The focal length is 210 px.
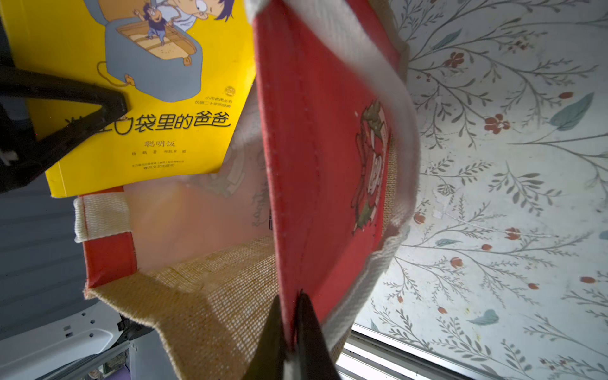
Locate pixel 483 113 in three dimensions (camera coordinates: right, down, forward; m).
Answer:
(0.200, -0.073, 0.226)

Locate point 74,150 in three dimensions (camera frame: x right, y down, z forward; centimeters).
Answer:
(-16.0, -2.5, 15.4)

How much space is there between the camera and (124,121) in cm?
17.0

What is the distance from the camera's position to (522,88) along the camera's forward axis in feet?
0.691

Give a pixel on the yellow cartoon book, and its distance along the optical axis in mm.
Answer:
(66,49), 129 mm

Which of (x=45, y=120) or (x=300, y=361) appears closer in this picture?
(x=300, y=361)

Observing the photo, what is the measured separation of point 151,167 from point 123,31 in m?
0.105

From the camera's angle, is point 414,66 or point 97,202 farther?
point 414,66

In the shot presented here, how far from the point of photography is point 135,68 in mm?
155

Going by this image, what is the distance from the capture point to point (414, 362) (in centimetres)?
27.2

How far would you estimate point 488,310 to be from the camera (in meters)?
0.232

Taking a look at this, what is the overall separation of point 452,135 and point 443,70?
0.227 feet

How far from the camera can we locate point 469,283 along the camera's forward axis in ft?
0.784

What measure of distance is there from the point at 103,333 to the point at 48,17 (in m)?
0.419

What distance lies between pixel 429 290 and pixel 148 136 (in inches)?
13.37

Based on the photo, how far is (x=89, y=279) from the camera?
16.9cm

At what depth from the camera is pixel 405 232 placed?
0.264 metres

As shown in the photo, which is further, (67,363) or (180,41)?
(67,363)
